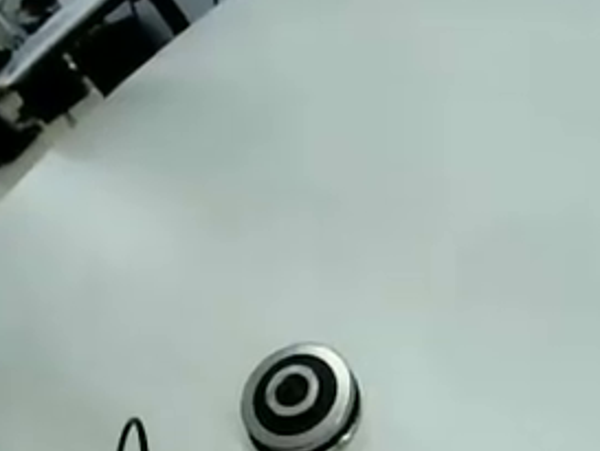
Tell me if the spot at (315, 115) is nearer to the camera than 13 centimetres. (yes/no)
No.
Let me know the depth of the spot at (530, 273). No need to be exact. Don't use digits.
Eighteen centimetres.
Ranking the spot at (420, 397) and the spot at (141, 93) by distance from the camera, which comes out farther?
The spot at (141, 93).
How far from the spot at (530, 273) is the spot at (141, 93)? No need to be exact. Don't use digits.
Forty-six centimetres.
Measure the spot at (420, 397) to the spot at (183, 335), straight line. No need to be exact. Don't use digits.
Twelve centimetres.
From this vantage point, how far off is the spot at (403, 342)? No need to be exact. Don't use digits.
Eighteen centimetres.
